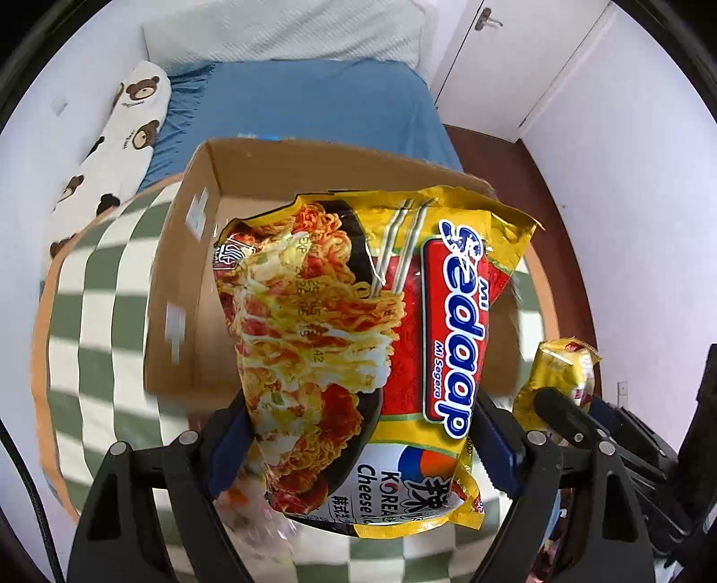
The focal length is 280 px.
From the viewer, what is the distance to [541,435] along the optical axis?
0.204ft

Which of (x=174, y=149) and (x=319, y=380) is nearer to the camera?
(x=319, y=380)

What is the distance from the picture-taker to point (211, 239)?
0.869ft

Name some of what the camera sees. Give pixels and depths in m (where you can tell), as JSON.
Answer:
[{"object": "bear-print pillow", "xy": [117, 130]}, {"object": "open cardboard box", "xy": [197, 251], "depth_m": 0.238}, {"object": "panda bag", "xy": [563, 381]}, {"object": "blue sheet", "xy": [305, 103], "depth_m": 0.802}]

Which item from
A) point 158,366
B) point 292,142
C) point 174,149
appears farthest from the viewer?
point 174,149

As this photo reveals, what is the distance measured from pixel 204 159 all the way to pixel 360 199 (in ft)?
0.740

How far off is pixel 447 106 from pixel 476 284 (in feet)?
6.249

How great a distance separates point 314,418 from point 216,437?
1.22 inches

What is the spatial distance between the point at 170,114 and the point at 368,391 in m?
1.265

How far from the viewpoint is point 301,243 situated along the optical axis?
0.079 metres

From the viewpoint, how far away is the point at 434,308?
7.6cm

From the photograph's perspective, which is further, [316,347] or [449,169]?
[449,169]

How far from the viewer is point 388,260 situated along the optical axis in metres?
0.076

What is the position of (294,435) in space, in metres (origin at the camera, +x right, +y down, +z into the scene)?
(-0.021, 0.044, 0.078)

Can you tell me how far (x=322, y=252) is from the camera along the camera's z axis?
0.077m

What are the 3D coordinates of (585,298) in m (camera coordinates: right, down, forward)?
(1.465, -0.005, 1.327)

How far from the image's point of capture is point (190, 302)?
231 millimetres

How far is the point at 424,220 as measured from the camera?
79mm
